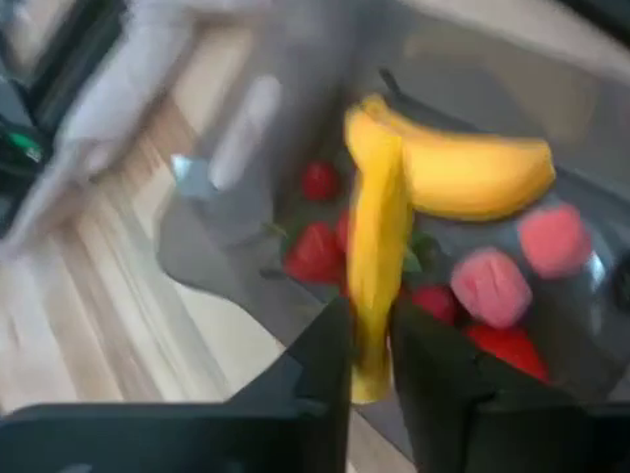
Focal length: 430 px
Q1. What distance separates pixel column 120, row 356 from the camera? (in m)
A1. 0.314 m

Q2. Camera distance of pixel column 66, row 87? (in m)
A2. 0.358 m

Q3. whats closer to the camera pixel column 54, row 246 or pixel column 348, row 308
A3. Pixel column 348, row 308

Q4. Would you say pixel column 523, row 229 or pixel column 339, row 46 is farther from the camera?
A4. Pixel column 339, row 46

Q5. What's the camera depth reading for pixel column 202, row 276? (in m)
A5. 0.205 m

